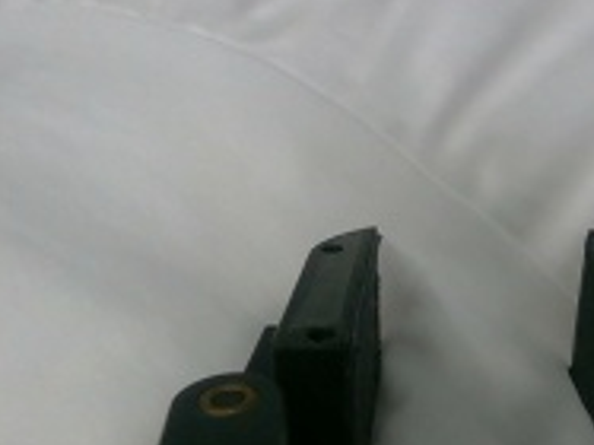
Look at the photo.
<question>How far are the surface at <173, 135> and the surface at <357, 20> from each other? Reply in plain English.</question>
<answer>A string stretched from the surface at <173, 135> to the surface at <357, 20> would measure 5.7 cm.</answer>
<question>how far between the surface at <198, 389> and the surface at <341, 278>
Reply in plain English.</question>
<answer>The surface at <198, 389> and the surface at <341, 278> sit about 2.6 cm from each other.</answer>
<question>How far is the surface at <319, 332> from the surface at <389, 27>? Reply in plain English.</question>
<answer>The surface at <319, 332> and the surface at <389, 27> sit about 12.3 cm from each other.</answer>
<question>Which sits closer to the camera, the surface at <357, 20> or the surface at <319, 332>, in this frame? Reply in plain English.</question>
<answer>Comparing how far the surface at <357, 20> and the surface at <319, 332> are from the camera, the nearer is the surface at <319, 332>.</answer>
